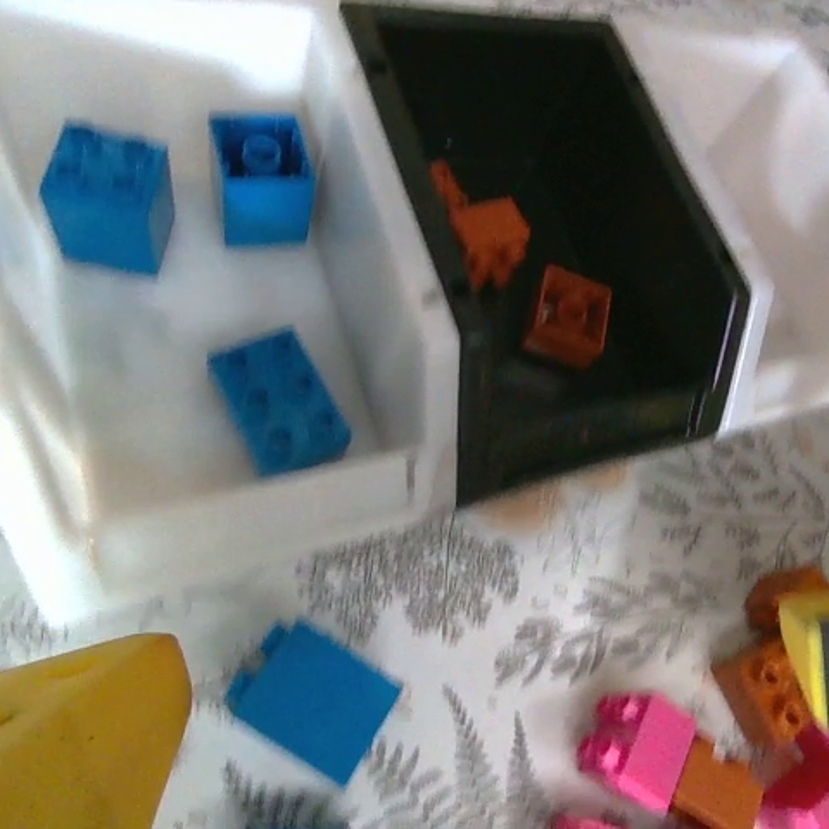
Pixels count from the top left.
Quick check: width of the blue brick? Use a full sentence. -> The real-world width of the blue brick is close to 4.2 centimeters.
